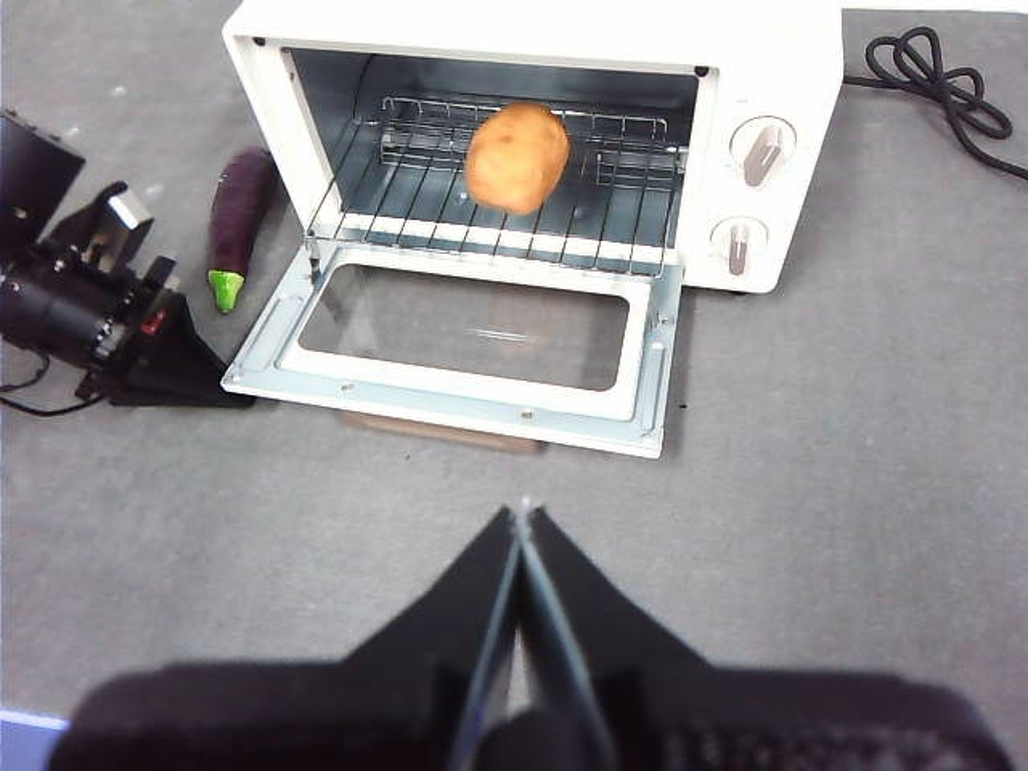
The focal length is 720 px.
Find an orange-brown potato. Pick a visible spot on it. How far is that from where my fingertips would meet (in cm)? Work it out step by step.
Where the fingertips would meet: pixel (525, 522), depth ≈ 13.4 cm
Orange-brown potato: pixel (518, 156), depth ≈ 46.4 cm
Ahead = object depth - fingertip depth = 46.4 - 13.4 = 33.0 cm
Right of the fingertips ≈ -0.5 cm
Down from the fingertips ≈ -17.1 cm
Distance = √(ahead² + right² + down²) = √(33.0² + (-0.5)² + (-17.1)²) = 37.2 cm
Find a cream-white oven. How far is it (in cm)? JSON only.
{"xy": [530, 32], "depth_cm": 41.4}
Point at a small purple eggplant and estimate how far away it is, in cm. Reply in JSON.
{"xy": [243, 217], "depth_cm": 60.0}
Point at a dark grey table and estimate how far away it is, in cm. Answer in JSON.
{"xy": [836, 484], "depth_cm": 46.7}
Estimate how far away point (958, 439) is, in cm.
48.2
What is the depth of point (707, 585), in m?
0.433
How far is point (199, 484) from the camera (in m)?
0.488
